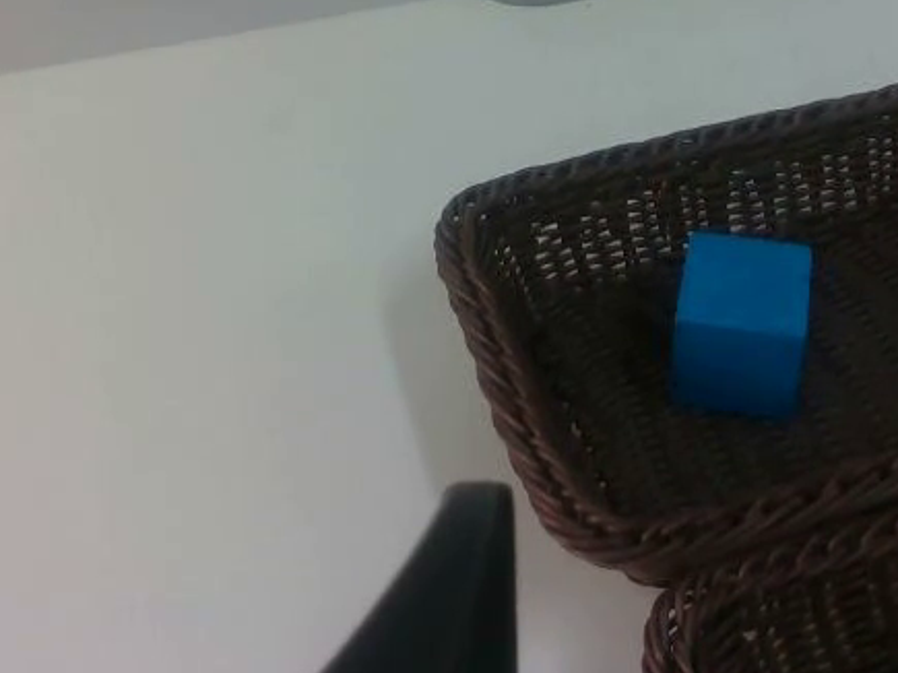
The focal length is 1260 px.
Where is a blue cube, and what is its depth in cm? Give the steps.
Location: (744, 298)
Edge pixels: (730, 410), (752, 238)
Apparent span = sqrt((752 - 730)^2 + (410 - 238)^2) = 173 px
Real span: about 6.9 cm
Depth = focal length * real span / apparent span = 1260 * 6.9 / 173 = 50.3 cm
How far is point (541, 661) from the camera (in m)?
0.449
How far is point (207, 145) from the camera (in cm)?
65.4
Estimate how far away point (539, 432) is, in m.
0.433
